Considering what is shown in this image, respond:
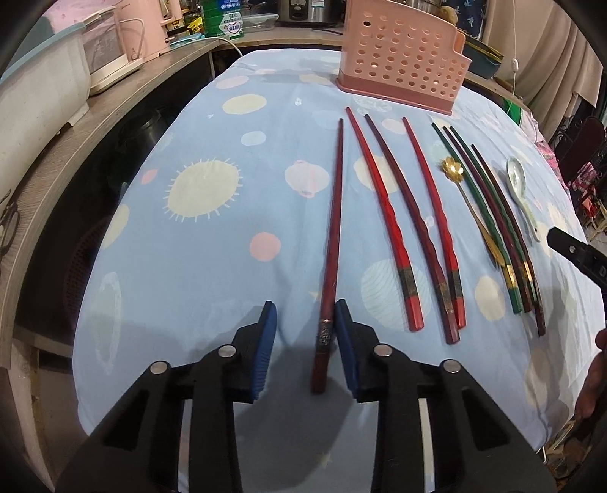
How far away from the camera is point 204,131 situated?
20.6cm

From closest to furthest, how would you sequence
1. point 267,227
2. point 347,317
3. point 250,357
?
point 250,357
point 347,317
point 267,227

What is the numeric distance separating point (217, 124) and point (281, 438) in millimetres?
270

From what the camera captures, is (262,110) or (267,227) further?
(262,110)

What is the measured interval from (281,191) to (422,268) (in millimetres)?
112

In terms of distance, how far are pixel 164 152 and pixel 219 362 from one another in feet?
0.70

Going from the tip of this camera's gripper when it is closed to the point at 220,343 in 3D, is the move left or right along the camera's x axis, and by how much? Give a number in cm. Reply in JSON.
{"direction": "left", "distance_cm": 4.5}

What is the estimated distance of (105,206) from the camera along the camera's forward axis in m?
0.42

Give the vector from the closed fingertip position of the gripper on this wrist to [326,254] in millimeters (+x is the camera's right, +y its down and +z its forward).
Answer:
(14, -30, 11)

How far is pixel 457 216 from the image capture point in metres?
0.16

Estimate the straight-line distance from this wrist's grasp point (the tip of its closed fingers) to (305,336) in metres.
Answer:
0.02

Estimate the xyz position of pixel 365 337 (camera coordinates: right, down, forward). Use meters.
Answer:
(0.025, 0.037, 0.088)

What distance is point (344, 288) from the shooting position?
13.2 centimetres

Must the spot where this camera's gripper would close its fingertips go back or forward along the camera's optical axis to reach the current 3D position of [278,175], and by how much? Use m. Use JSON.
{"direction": "forward", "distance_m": 0.043}

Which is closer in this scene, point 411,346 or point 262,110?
point 411,346

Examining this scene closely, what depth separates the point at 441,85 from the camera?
0.23 m

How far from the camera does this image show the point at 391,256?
0.470ft

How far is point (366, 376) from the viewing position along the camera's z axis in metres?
0.07

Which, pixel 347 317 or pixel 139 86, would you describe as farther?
pixel 139 86

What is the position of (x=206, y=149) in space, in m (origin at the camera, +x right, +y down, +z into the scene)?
(-0.091, -0.090, 0.191)

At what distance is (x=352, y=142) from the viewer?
20.0 cm

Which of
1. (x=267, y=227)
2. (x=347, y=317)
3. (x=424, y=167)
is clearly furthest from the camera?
(x=424, y=167)

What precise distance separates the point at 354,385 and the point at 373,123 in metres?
0.24

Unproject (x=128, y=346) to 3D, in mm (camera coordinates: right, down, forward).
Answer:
(-111, 63, 106)

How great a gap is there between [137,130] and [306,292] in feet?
1.75

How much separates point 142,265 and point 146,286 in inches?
0.65

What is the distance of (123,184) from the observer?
1.161ft
